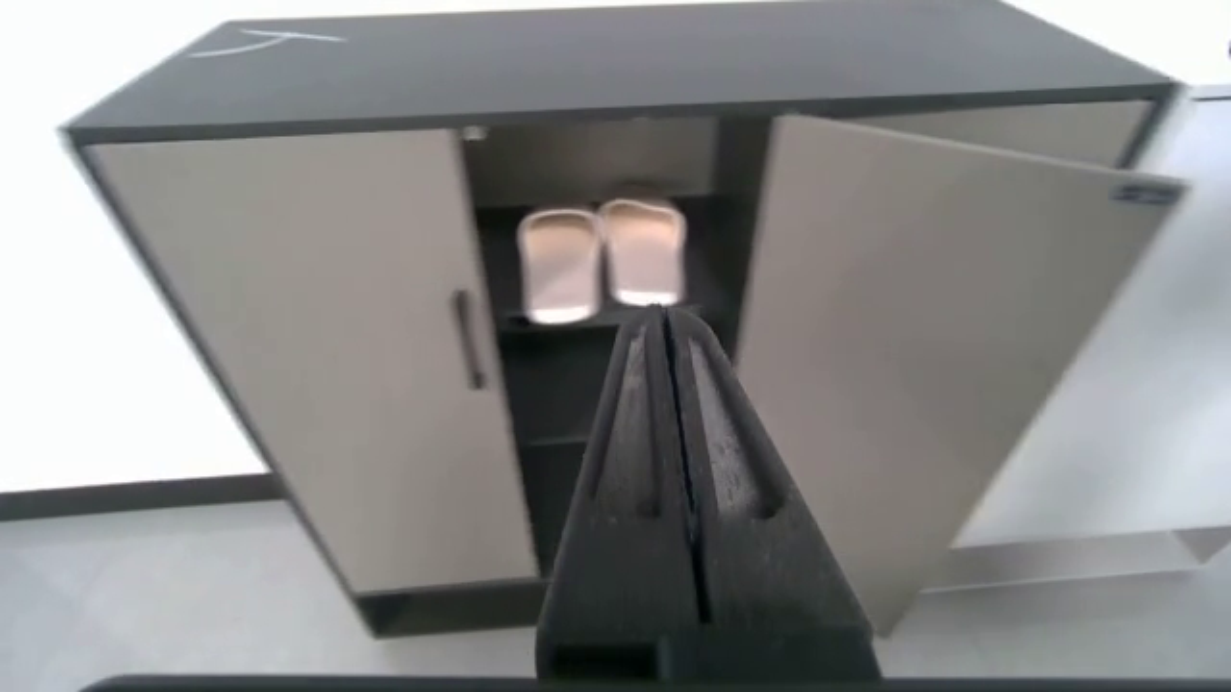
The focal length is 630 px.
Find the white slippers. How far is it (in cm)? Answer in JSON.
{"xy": [645, 254], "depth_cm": 49.3}
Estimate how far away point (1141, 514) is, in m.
0.72
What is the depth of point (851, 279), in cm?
38.7
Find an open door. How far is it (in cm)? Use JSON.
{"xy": [924, 346], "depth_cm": 39.3}
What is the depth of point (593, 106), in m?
0.33
